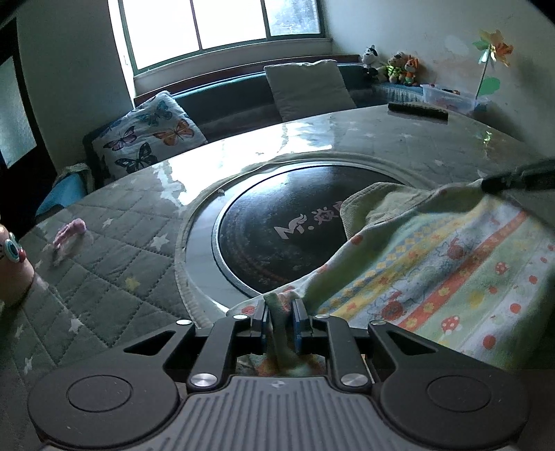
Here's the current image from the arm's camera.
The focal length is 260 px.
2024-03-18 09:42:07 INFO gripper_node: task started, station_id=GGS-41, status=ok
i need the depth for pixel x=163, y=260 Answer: 24.5 cm
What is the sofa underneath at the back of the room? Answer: The window
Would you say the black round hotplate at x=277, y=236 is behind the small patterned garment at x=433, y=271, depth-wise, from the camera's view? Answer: Yes
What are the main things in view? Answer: A table with a round black disc and a patterned cloth on it, with a sofa, cushions, a window, small toys and a pinwheel behind.
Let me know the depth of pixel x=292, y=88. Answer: 164.0 cm
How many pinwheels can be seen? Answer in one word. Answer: One
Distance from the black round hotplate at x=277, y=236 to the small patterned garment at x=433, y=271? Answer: 14.8 cm
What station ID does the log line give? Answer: GGS-41
